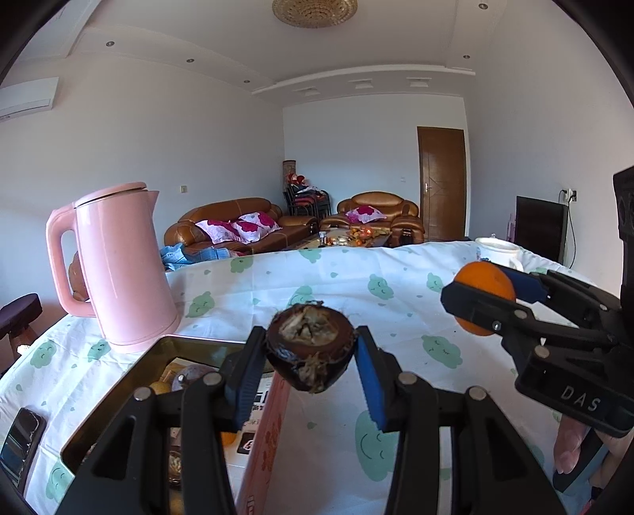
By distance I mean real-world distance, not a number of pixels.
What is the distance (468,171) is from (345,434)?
4.63 m

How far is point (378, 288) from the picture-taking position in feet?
1.41

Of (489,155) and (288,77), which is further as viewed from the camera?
(288,77)

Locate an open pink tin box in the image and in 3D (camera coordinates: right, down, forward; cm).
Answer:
(262, 444), at (-3.2, 11.4, 12.7)

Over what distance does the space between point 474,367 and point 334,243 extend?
6.173 feet

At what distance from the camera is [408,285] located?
433mm

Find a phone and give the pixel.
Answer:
(20, 440)

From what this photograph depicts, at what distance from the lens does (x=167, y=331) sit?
310mm

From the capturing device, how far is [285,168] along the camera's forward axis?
4.56 metres

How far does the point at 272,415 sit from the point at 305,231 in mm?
3279

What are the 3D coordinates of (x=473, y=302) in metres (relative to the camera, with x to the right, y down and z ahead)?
(0.084, 0.016, 0.103)

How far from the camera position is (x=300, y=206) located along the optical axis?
4.09 metres

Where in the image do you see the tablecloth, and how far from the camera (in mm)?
(396, 301), 380 mm

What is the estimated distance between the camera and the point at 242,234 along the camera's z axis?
2594 millimetres

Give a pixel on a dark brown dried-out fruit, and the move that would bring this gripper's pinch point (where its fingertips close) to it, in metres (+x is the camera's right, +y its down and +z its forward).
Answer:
(310, 349), offset (0.000, -0.002, -0.032)

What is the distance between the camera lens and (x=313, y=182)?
448.7 cm

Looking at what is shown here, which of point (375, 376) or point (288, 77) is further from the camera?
point (288, 77)

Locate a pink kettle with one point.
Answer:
(119, 269)

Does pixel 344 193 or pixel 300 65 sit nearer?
pixel 300 65

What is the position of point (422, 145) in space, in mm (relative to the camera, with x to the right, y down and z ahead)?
(1983, -2209, 3538)

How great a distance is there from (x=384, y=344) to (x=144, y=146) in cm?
288.8

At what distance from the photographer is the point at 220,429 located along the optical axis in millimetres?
64
